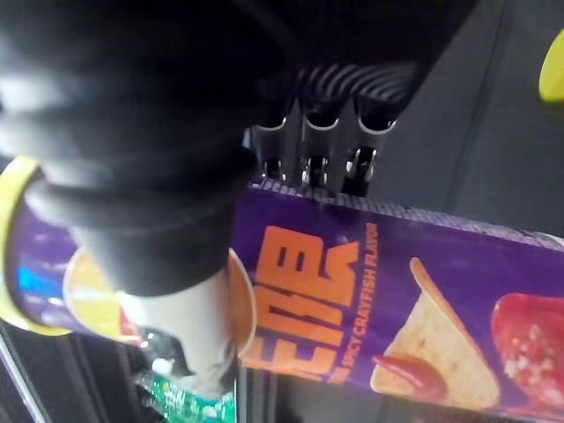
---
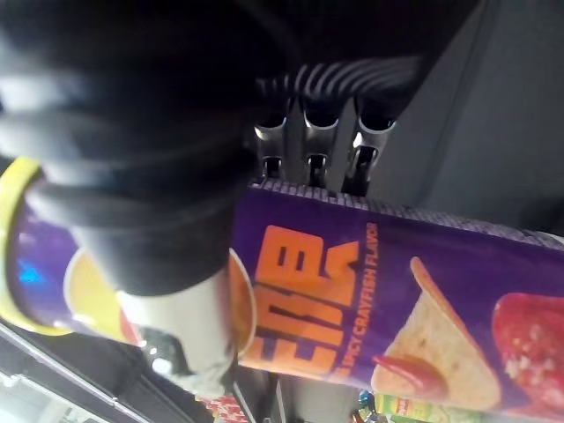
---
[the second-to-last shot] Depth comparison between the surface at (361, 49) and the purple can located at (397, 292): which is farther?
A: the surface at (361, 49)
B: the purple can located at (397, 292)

B: the purple can located at (397, 292)

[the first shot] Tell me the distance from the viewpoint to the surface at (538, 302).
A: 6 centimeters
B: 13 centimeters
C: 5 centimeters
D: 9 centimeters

D: 9 centimeters

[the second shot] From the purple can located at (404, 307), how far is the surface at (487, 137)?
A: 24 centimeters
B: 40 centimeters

B: 40 centimeters

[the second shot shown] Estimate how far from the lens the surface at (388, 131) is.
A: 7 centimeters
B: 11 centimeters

B: 11 centimeters

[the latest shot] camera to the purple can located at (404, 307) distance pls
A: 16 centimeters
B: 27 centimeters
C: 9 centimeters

C: 9 centimeters

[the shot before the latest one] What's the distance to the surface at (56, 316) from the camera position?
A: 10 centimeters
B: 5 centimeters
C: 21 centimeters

A: 10 centimeters

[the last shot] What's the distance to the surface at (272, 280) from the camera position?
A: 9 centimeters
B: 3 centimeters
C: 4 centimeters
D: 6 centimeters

A: 9 centimeters

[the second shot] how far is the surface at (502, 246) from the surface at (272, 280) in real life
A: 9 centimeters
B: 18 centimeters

A: 9 centimeters

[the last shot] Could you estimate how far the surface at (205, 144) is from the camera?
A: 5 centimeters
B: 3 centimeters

A: 5 centimeters

